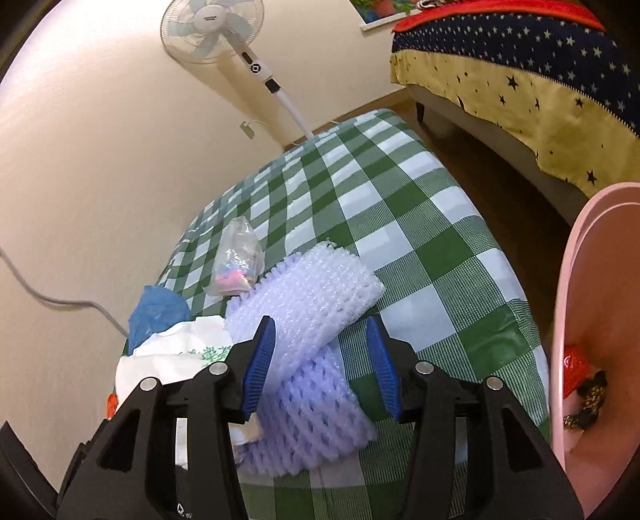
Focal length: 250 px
(1) What's the distance from my viewpoint to pixel (499, 127)?
Solution: 32.5 centimeters
(2) Which one is deeper in the image, pixel (262, 70) or pixel (403, 131)?
Solution: pixel (262, 70)
(3) Nearer to camera: pixel (364, 122), or pixel (438, 222)?
Solution: pixel (438, 222)
(4) If I'm looking through this camera, how far away is pixel (491, 324)?
Solution: 8.6 centimeters
(5) In this picture, how far from the camera is pixel (329, 107)?
Solution: 114.0 centimeters
(6) Please compute the straight-line distance between pixel (329, 107) and pixel (438, 222).
Solution: 129.3 centimeters
(7) Please compute the straight-line distance between pixel (364, 122) and pixel (262, 70).
Solution: 89.5 centimeters
(8) How far is pixel (499, 127) located from pixel (403, 131)?
Solution: 30.6 centimeters
